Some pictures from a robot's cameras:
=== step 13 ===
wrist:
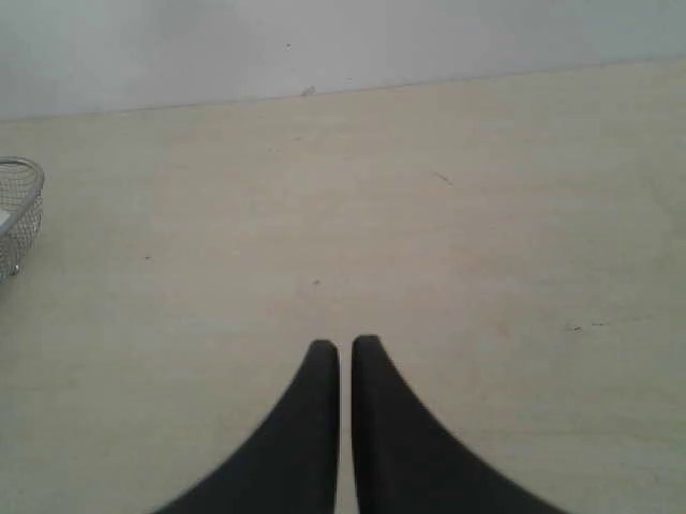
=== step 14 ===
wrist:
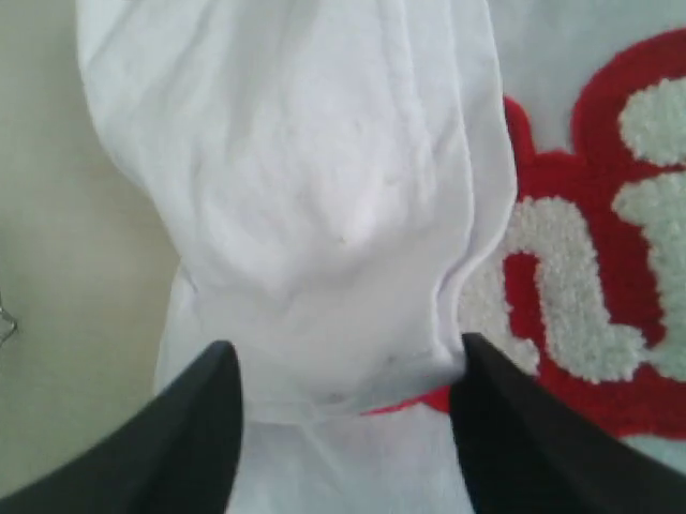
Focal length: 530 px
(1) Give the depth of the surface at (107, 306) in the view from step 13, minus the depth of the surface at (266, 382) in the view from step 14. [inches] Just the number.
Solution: 10.1
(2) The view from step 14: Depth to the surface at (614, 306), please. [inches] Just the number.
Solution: 4.6
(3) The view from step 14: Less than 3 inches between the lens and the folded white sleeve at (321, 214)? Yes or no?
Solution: No
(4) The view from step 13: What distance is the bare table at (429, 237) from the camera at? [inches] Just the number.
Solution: 17.3
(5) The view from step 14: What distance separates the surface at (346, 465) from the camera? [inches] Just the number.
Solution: 6.0
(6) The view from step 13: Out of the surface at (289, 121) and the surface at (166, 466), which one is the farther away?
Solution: surface at (289, 121)
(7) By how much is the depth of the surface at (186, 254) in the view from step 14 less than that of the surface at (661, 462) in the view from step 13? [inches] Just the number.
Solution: 3.5
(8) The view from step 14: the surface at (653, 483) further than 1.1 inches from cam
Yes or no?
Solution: Yes
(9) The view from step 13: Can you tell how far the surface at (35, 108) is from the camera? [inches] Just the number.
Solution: 31.1
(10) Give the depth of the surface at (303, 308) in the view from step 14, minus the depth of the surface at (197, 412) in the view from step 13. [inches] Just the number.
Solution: -6.6
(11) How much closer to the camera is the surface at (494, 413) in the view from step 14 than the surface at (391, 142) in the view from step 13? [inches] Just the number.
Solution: 19.5
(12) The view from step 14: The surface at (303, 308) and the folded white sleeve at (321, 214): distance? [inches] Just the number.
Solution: 1.2
